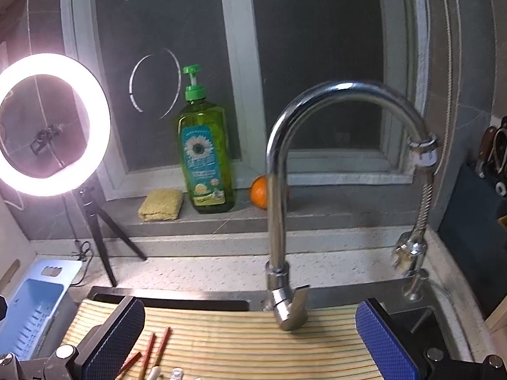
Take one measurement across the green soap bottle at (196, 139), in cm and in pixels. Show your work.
Physical size ≈ 8.7 cm
Edges: (177, 142), (227, 136)
Size in pixels = √((227 - 177)² + (142 - 136)²) = 50 px
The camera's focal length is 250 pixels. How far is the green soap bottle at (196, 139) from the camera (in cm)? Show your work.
Depth = focal length × physical size / size in pixels = 250 × 8.7 / 50 = 43.5 cm
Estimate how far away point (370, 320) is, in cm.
9.2
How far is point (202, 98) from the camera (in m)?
0.387
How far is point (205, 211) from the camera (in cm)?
49.6
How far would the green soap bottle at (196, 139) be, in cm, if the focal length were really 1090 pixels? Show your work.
Depth = focal length × physical size / size in pixels = 1090 × 8.7 / 50 = 189.7 cm
